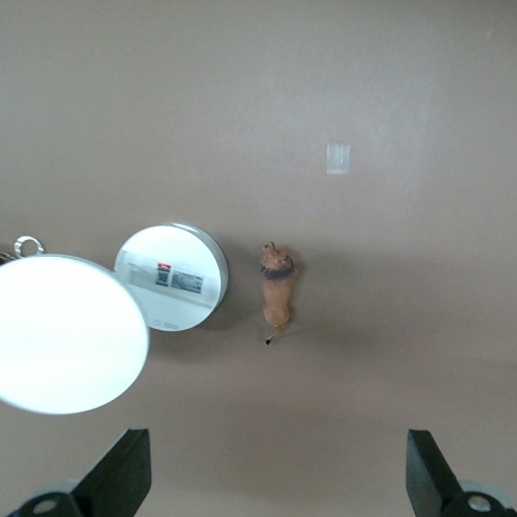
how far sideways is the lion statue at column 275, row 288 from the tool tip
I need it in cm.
left by 2.3
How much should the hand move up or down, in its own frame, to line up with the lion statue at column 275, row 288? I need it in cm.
up by 2.3
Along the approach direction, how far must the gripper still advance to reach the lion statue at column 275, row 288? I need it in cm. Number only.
28.6
